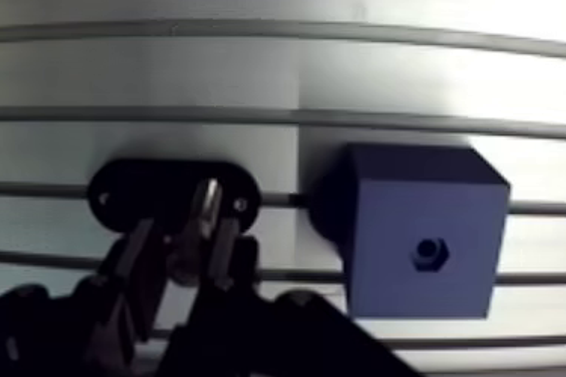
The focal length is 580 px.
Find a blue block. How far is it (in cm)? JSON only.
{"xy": [409, 202], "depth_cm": 26.8}
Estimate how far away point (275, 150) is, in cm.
33.3
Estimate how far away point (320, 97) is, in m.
0.322
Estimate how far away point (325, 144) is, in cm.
33.1
